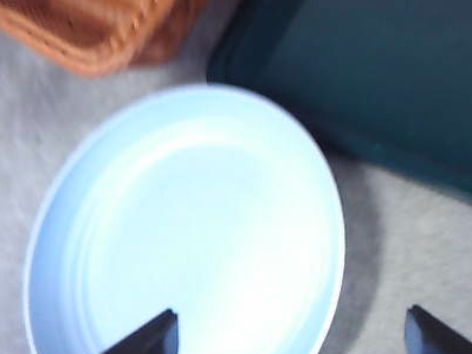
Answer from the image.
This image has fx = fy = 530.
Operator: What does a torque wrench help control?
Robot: How tightly a bolt is turned
Operator: What's the left-right and up-down distance between where the gripper is pointing and the tray @ column 471, row 56?
Robot: Right by 93 millimeters / up by 39 millimeters.
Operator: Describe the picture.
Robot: A pale blue round plate sits on a grey surface beside a dark bin-like object and an orange-brown basket, with dark gripper tips at the bottom edge.
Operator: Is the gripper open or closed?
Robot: It looks open
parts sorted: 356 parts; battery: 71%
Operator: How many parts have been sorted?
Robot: 356 parts
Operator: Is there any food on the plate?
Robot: No, the plate is empty.
Operator: What is the separation between the fingertips and the plate @ column 188, row 262?
Robot: 196 millimeters.
Operator: Determine the axial distance between the fingertips and the tray @ column 471, row 56.
Robot: 182 millimeters.
